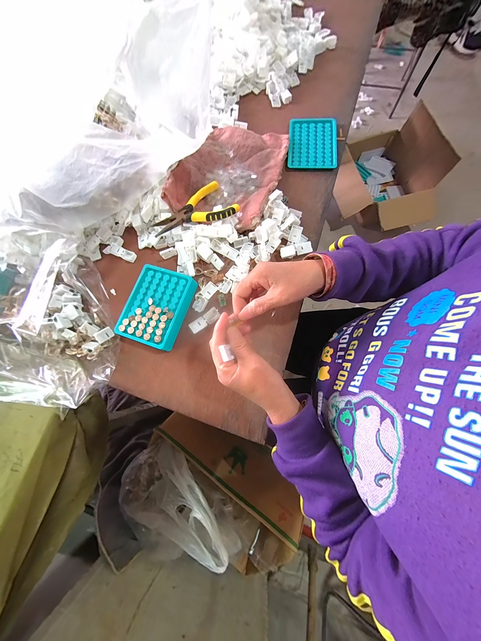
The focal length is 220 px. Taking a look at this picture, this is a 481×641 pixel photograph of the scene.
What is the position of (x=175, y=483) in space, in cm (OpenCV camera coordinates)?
(-13.3, 33.6, 44.6)

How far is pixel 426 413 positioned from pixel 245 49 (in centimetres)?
77.0

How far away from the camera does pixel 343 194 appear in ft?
3.56

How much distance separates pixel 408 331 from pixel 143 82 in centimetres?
48.6

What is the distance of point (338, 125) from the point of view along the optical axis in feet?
1.53

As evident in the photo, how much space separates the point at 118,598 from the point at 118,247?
78.4 cm

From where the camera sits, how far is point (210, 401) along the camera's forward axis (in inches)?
13.70

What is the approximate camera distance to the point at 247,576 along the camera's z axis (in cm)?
60.8

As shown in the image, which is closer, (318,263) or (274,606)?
(318,263)

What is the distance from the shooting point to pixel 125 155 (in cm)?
30.8

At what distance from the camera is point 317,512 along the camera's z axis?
0.827 ft

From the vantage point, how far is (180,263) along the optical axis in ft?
1.31

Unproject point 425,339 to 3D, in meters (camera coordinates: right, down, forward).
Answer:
(0.170, 0.017, 0.199)

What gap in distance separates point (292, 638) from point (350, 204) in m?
1.73

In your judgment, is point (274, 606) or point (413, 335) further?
point (274, 606)

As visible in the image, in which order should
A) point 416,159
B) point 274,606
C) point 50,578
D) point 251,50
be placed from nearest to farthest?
point 251,50
point 50,578
point 274,606
point 416,159

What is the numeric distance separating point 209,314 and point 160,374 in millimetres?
130

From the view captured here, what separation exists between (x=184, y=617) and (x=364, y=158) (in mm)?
1919

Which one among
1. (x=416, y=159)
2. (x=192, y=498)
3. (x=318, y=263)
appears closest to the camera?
(x=318, y=263)

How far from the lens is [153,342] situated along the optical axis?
351mm

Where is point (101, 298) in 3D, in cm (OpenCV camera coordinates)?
(-26.6, -4.2, 41.3)

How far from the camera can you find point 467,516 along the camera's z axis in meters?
0.13

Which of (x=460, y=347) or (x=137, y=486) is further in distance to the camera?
(x=137, y=486)
